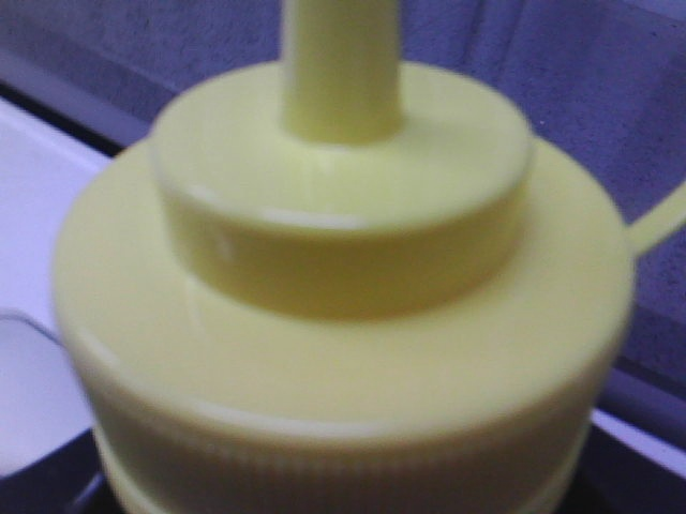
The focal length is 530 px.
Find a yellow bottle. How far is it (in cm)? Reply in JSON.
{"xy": [344, 293], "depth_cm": 6.0}
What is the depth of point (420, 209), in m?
0.061
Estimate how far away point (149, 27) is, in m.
0.417
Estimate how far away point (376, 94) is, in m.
0.067
